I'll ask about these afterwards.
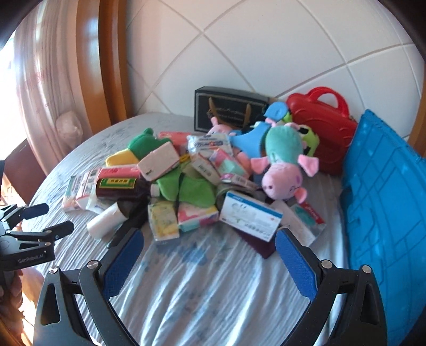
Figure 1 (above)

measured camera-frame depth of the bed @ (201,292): 24.0 cm
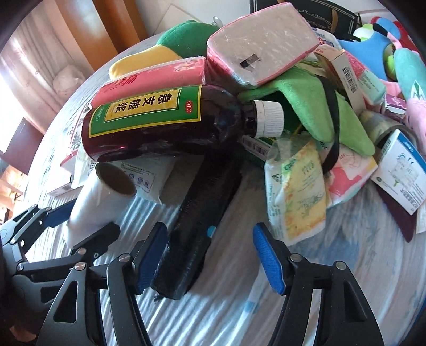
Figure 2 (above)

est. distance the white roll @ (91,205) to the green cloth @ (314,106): 16.5 cm
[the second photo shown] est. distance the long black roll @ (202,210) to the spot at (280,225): 5.7 cm
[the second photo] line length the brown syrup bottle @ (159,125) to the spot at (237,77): 5.6 cm
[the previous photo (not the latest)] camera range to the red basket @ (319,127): 40.4 cm
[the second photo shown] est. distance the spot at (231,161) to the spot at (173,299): 12.2 cm
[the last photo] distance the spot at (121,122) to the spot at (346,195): 16.2 cm
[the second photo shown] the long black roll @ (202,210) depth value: 12.2 cm
